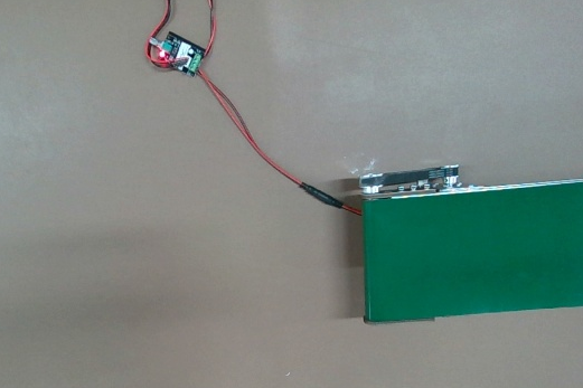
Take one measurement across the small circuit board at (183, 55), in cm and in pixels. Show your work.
Real span ≈ 5.2 cm
Opposite edges: (161, 43), (199, 63)
Apparent span = √((199 − 161)² + (63 − 43)²) = 43 px
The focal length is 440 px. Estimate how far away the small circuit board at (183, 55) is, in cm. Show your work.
Depth = focal length × real span / apparent span = 440 × 5.2 / 43 = 53.2 cm
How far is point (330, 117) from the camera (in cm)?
53.7
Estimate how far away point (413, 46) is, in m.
0.515
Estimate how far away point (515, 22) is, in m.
0.505
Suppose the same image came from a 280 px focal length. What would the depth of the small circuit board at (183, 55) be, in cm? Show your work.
Depth = focal length × real span / apparent span = 280 × 5.2 / 43 = 33.9 cm
